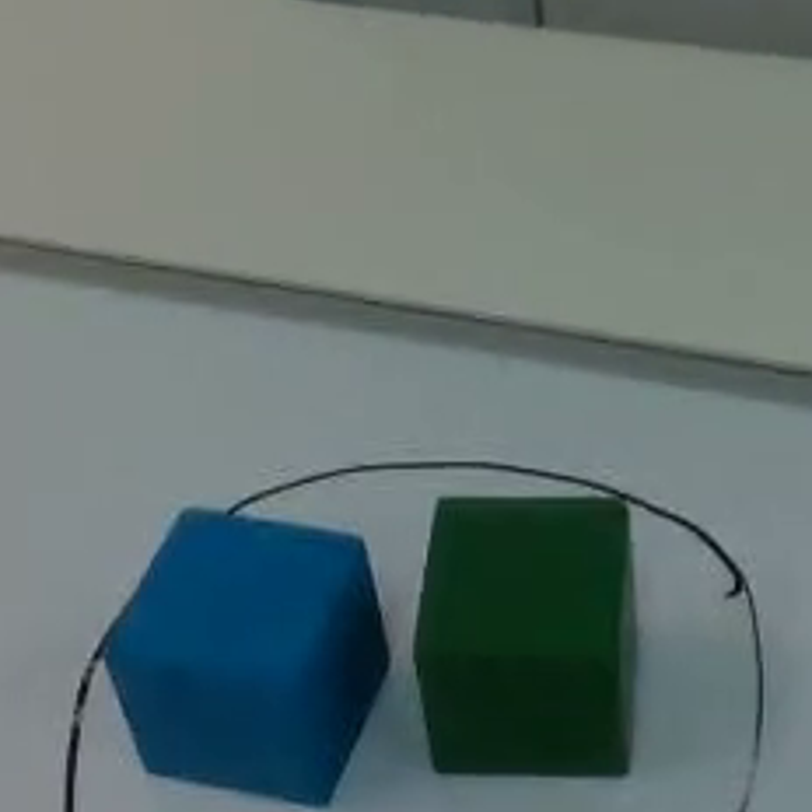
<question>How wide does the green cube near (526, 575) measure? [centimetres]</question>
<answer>5.0 cm</answer>
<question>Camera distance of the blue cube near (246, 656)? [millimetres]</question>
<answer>498 mm</answer>
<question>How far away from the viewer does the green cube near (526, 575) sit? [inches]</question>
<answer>19.9 in</answer>
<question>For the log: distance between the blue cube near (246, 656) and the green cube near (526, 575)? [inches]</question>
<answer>2.7 in</answer>
